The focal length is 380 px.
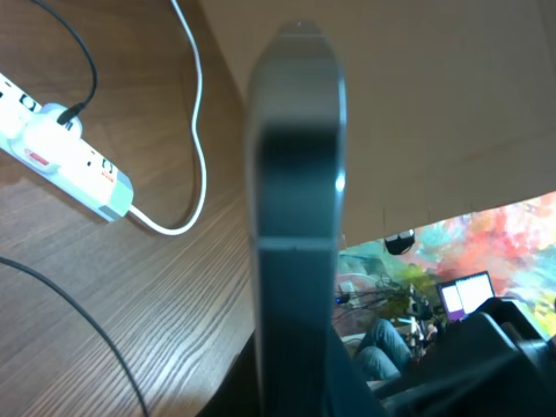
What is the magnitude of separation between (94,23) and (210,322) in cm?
48.8

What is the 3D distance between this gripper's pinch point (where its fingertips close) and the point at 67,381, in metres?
0.395

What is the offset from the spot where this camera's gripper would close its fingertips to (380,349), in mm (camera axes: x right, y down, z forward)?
(463, 606, 1584)

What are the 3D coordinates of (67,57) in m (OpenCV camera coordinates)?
(-0.277, -0.200, 0.508)

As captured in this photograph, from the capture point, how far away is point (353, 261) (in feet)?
8.312

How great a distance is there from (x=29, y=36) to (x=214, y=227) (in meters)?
0.380

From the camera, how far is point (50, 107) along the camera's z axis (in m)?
0.404

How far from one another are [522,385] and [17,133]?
0.450 metres

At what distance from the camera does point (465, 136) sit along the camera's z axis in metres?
0.822

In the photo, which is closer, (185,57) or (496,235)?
(185,57)

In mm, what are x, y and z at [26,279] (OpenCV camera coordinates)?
(-251, 71, 385)

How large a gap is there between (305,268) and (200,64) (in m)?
0.838

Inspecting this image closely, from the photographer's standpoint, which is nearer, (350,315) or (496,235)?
(496,235)

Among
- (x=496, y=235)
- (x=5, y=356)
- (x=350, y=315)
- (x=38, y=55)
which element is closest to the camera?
(x=5, y=356)

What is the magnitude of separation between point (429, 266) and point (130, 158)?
89.19 inches

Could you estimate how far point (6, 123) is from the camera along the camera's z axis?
38.1cm

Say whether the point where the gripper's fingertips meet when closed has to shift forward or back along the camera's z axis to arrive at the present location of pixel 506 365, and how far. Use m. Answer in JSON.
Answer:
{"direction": "forward", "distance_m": 0.047}

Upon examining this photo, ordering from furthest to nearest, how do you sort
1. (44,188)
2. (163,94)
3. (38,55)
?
1. (163,94)
2. (38,55)
3. (44,188)

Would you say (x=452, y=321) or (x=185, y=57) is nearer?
(x=185, y=57)

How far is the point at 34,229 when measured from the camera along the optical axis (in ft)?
1.331

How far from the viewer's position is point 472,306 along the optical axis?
2286 mm

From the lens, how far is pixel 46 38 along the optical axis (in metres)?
0.488

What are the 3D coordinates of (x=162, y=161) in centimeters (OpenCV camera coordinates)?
(-18.5, -7.6, 61.6)

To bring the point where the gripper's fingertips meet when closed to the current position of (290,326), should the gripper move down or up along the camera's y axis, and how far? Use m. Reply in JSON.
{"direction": "up", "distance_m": 0.017}

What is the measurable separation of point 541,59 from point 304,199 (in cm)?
92.7

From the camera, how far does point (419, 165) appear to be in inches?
34.14

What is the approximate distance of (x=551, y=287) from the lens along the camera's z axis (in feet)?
7.334
